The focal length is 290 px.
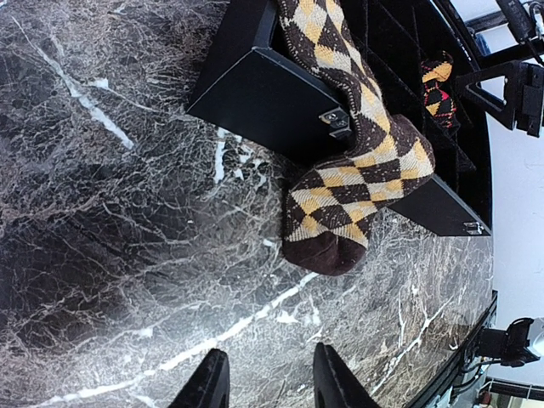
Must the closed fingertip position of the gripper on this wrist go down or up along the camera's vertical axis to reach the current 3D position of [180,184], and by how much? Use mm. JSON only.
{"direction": "up", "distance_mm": 66}

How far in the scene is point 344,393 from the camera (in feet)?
0.204

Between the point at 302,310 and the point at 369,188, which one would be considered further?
the point at 302,310

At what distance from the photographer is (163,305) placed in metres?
0.149

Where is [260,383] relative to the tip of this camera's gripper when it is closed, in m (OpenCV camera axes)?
(-0.005, 0.072, 0.087)

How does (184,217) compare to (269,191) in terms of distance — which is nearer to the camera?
(184,217)

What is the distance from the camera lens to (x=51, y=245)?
11.7 cm

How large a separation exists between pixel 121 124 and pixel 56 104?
39 mm

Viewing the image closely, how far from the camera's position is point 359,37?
0.580 ft

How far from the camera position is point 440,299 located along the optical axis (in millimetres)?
345

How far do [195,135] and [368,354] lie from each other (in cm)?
24.8

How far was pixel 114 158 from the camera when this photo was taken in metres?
0.138

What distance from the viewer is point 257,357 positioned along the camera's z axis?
0.179 meters

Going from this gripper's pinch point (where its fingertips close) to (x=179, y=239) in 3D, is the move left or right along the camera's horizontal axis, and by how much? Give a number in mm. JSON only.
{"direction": "left", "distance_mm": 50}

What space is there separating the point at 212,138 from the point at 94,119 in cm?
7.1

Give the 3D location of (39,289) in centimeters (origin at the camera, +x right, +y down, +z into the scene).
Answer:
(-11.3, 4.2, 11.2)

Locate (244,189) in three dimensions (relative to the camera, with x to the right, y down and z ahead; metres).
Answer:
(-0.013, -0.010, 0.182)

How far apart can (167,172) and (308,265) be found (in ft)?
0.356

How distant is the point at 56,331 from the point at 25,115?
4.43 inches

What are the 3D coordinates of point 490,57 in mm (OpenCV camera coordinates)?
(334, -218, 302)

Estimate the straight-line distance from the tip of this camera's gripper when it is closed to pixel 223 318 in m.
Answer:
0.082

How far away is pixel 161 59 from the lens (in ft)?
0.504

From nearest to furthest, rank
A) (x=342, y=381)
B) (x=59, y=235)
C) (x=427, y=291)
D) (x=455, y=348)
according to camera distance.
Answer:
(x=342, y=381)
(x=59, y=235)
(x=427, y=291)
(x=455, y=348)

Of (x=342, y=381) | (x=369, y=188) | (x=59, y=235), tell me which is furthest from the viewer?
(x=369, y=188)

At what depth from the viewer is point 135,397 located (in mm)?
132

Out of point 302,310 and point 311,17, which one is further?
point 302,310

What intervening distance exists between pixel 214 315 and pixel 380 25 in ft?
0.886
